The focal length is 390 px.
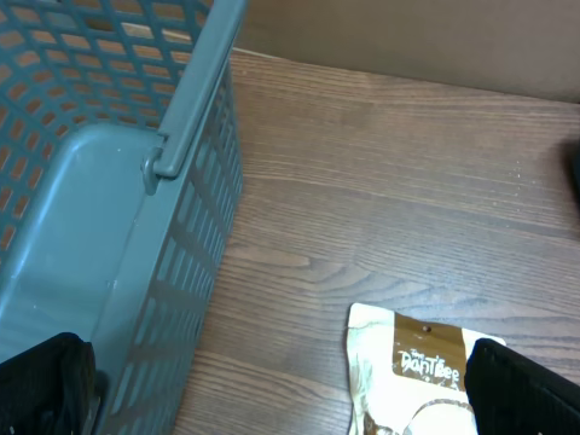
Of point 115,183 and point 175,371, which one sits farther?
point 115,183

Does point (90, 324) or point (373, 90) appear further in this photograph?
point (373, 90)

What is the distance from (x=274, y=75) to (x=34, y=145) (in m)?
0.296

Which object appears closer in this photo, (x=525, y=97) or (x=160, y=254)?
(x=160, y=254)

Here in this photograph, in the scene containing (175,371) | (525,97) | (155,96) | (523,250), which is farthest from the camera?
(525,97)

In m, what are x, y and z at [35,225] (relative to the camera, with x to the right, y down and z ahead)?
(-0.286, 0.009, 0.427)

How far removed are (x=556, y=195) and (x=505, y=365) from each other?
442 mm

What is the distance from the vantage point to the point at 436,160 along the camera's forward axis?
46.4 cm

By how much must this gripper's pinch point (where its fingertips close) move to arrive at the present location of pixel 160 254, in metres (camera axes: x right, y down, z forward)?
(-0.049, -0.019, 0.066)

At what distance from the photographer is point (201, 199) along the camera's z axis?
267 millimetres

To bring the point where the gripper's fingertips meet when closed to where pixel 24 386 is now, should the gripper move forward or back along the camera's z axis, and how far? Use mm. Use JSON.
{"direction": "back", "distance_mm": 23}

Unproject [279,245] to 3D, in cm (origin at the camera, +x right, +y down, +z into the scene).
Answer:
(-1.2, 3.2, 44.1)

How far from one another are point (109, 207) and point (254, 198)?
167 mm

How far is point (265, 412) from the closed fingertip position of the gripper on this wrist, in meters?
0.335

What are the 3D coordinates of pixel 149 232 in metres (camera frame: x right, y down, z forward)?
(-0.060, 0.006, 0.163)

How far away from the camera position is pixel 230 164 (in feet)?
1.103

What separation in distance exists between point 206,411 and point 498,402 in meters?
0.367

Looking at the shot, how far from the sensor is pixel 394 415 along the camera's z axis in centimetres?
35.1

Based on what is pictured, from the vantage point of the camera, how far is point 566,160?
0.457m

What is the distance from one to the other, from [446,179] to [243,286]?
0.261 metres

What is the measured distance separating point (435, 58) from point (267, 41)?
0.678 feet

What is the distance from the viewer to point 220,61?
19.2 centimetres

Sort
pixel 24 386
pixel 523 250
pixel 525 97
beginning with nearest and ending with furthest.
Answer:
1. pixel 24 386
2. pixel 523 250
3. pixel 525 97

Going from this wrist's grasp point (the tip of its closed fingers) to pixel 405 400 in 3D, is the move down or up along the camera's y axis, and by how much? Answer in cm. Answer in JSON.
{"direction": "down", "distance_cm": 13.1}

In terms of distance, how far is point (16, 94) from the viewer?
36.8cm

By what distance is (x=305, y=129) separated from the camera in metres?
0.486

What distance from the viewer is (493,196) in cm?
44.7
